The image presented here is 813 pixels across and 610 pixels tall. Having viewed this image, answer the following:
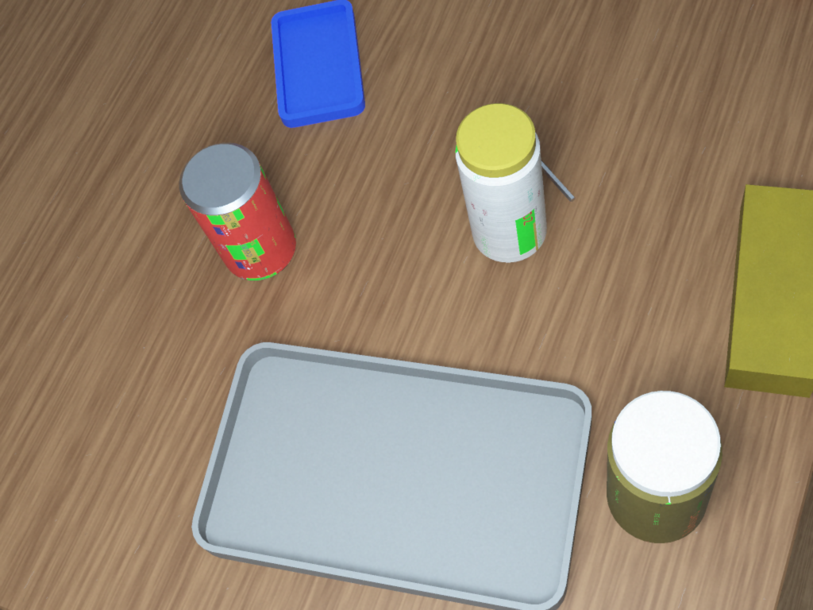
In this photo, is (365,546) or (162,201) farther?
(162,201)

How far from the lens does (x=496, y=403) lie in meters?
0.879

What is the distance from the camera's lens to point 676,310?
89.2 centimetres

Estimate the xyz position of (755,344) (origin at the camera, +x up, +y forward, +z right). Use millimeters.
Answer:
(-29, 829, 259)

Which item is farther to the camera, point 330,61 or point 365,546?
point 330,61

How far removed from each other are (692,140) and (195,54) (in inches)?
18.84

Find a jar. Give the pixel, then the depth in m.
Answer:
(662, 465), 0.706 m

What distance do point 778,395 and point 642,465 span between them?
0.649ft

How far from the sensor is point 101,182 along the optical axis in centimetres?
103.5

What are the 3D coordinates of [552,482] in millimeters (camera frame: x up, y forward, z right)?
(-134, 845, 110)

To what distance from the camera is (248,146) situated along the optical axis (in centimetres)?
102.6

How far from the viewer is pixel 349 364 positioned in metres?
0.905

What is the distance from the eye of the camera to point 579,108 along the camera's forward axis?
98.8 cm

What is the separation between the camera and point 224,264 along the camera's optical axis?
3.202 ft

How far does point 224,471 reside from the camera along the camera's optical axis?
2.919 feet

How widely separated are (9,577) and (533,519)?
416mm

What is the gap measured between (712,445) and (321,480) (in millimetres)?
314
